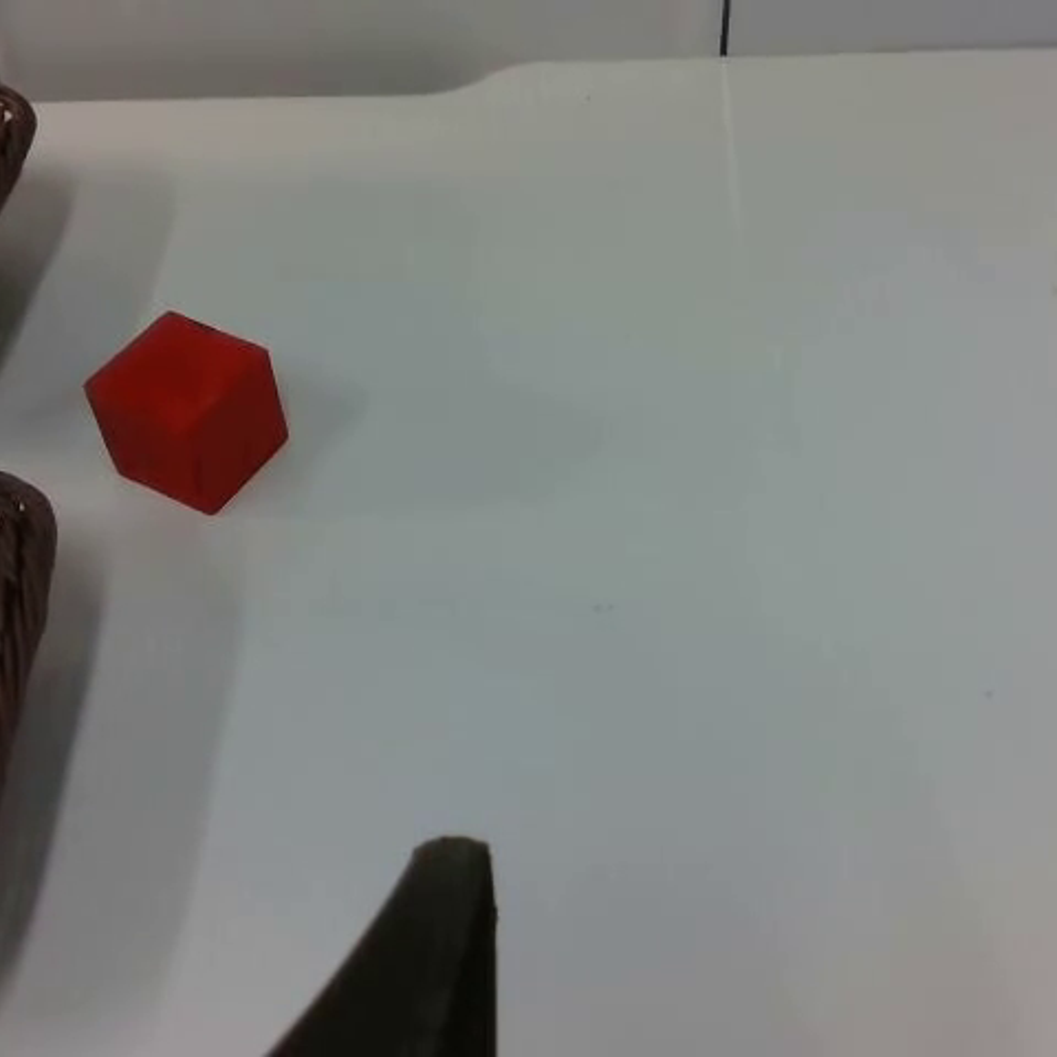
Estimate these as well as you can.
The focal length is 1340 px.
the red cube est. width:
7.7cm
the red cube distance from lens:
49.5cm
